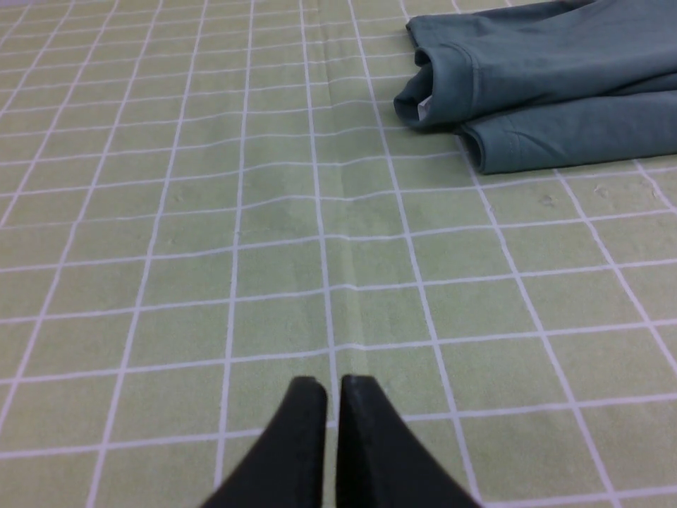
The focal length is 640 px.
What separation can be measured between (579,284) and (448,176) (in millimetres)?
113

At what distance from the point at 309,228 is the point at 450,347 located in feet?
0.37

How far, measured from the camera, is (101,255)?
1.168 feet

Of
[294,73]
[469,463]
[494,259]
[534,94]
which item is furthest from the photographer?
[294,73]

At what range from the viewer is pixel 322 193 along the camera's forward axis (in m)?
0.39

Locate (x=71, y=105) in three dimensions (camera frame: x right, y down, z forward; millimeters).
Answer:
(-213, -119, 506)

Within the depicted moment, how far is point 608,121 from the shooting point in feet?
1.29

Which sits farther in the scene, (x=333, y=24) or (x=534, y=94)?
(x=333, y=24)

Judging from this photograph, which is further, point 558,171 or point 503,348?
point 558,171

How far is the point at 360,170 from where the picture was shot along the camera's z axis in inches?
16.05

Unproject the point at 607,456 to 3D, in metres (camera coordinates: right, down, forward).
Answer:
(0.103, 0.077, 0.247)

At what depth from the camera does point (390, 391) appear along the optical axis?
0.899 feet

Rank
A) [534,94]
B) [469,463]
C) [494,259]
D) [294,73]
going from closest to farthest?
[469,463], [494,259], [534,94], [294,73]

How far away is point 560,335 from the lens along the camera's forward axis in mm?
294

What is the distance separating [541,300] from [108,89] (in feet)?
1.29

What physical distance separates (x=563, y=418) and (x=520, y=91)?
226 mm

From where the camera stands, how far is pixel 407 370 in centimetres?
28.2

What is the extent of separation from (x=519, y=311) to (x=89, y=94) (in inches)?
15.40

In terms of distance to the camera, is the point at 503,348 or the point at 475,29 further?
the point at 475,29

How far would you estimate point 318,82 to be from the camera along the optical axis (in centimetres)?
51.1

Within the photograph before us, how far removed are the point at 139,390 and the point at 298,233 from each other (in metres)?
0.13

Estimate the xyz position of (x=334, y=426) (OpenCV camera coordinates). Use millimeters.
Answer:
(-2, 71, 261)

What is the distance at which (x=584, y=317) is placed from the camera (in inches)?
11.87
